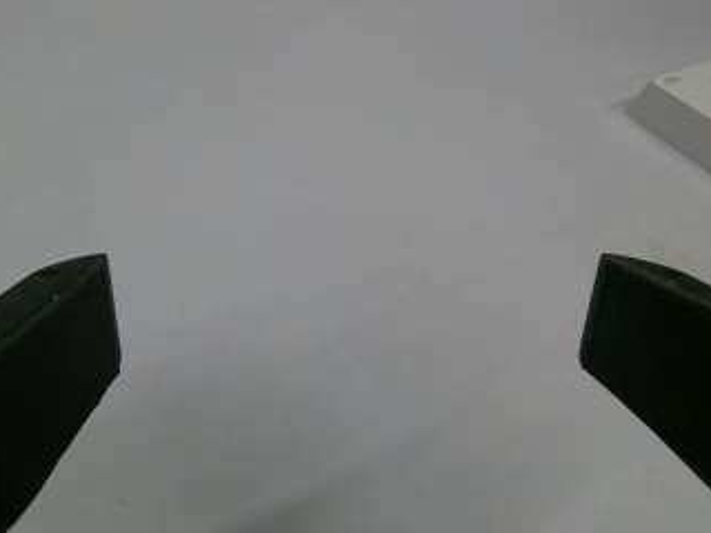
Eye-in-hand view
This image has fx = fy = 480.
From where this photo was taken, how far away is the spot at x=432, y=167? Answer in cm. Around 25.0 cm.
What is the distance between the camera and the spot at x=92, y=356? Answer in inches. The spot at x=92, y=356 sits about 3.2 in away.
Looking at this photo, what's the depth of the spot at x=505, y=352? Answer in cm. Its depth is about 18.9 cm.
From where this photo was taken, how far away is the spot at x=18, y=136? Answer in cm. It's 21.2 cm away.
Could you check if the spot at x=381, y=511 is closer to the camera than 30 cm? yes
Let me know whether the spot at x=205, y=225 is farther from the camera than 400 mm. no
